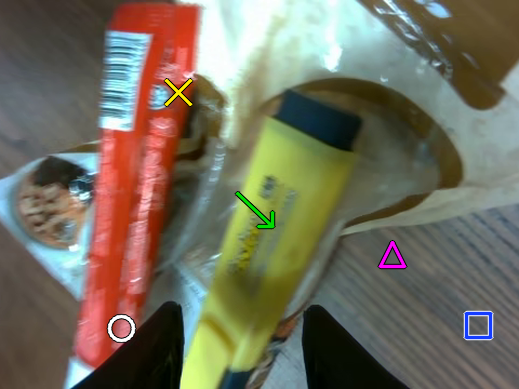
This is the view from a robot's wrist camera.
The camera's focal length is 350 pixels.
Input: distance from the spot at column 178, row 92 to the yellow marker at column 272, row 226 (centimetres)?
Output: around 5.1 centimeters
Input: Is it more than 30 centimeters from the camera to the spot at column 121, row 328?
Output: nope
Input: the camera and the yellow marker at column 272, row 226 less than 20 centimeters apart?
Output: yep
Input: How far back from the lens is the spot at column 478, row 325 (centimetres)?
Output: around 12.4 centimeters
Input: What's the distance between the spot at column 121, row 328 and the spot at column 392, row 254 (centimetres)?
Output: around 9.9 centimeters
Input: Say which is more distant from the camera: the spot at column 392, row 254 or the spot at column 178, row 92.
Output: the spot at column 392, row 254
